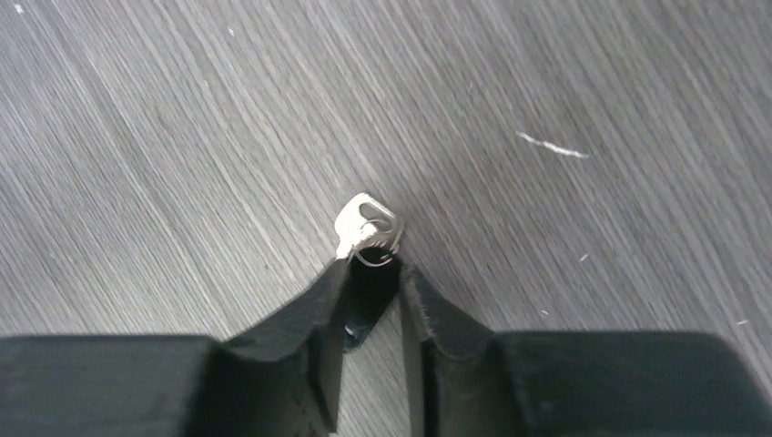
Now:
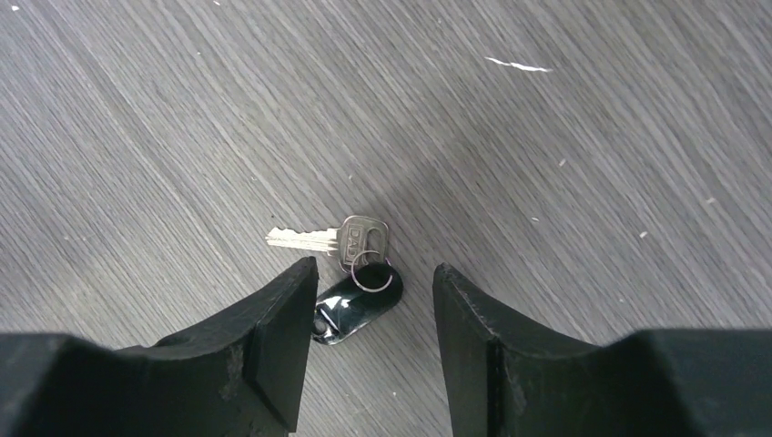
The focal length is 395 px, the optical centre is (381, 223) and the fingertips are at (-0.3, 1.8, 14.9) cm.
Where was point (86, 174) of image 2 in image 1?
[78, 193]
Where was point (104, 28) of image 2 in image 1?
[109, 42]
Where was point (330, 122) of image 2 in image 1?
[337, 177]
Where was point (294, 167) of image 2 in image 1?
[294, 219]
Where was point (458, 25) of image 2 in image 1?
[491, 92]
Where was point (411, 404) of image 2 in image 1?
out of view
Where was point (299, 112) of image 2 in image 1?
[306, 162]
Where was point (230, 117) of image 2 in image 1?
[233, 157]
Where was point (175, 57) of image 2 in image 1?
[181, 85]
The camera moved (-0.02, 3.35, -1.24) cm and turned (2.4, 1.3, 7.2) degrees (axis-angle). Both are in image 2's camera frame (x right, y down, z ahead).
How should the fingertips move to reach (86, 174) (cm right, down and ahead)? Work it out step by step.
In image 1: (78, 193)
Lens distortion: small
With the camera's turn undone = (78, 193) rotated by (-2.4, -1.3, -7.2) degrees = (63, 249)
Shift in y = 249 − 174 = 75 px
Pixels from centre = 249 − 223 = 26 px
Depth = (focal length × move down − pixels from centre × move ahead) ÷ shift = (395 × 3.35 − 26 × (-1.24)) ÷ 75 = (1323.25 − (-32.24)) ÷ 75 = 1355.49 ÷ 75 = 18.1 cm
Right of the camera ≈ -13.7 cm
Down from the camera ≈ -2.3 cm
From the fingertips = (right, down, depth) − fingertips = (-13.7, -2.3, 18.1) − (-0.3, 1.8, 14.9) = (-13.4, -4.1, 3.2) cm
If I closed now, would that point be between the fingertips? no
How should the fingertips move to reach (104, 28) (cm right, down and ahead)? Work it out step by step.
In image 1: (109, 42)
Lens distortion: small
With the camera's turn undone = (109, 42) rotated by (-2.4, -1.3, -7.2) degrees = (81, 95)
Shift in y = 95 − 28 = 67 px
Pixels from centre = 95 − 223 = -128 px
Depth = (focal length × move down − pixels from centre × move ahead) ÷ shift = (395 × 3.35 − (-128) × (-1.24)) ÷ 67 = (1323.25 − 158.72) ÷ 67 = 1164.53 ÷ 67 = 17.4 cm
Right of the camera ≈ -12.4 cm
Down from the camera ≈ -8.8 cm
From the fingertips = (right, down, depth) − fingertips = (-12.4, -8.8, 17.4) − (-0.3, 1.8, 14.9) = (-12.1, -10.6, 2.5) cm
If I closed now, would that point be between the fingertips? no
